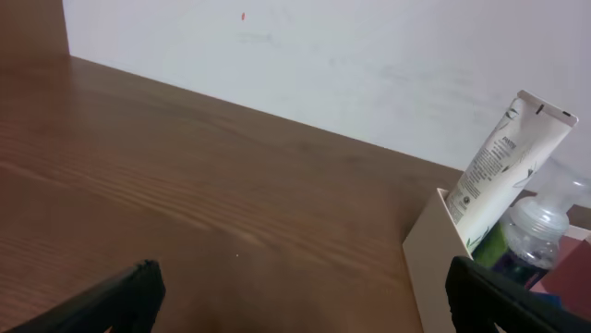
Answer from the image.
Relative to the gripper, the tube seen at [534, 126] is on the right.
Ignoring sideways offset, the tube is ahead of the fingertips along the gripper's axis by 167 millimetres.
